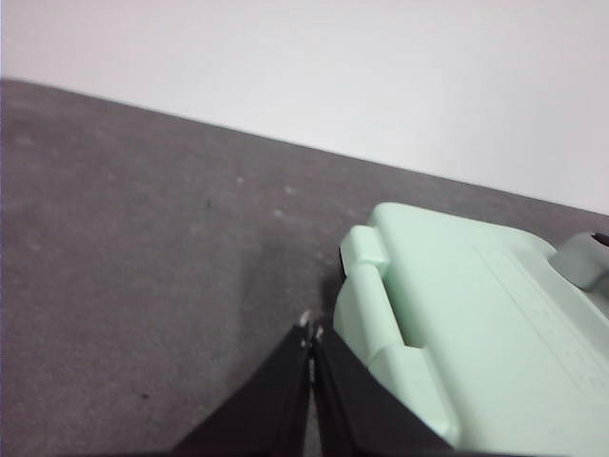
Q1. Does point <62, 293> fall at a range of less than 70 centimetres from the camera?
A1. yes

Q2. camera-to-point <334, 55> minus camera-to-point <244, 412>? (in centimeters) A rough figure will do. Say it as you would aloud.
A2. fifty-seven centimetres

Q3. Point <131, 196> — depth? (in centimeters) A rough figure will do. Say it as you would aloud.
A3. forty-two centimetres

Q4. Estimate depth: point <193, 346>. (in centimeters) A rough figure will do. Say it as you would aloud.
A4. twenty-nine centimetres

Q5. Check: point <27, 188> nearer than 62 centimetres to camera?
A5. yes

Q6. how far away is point <462, 223> from the camera in this shot
(in centimeters) A rough figure will do. Say it as you would aloud.
A6. thirty-six centimetres

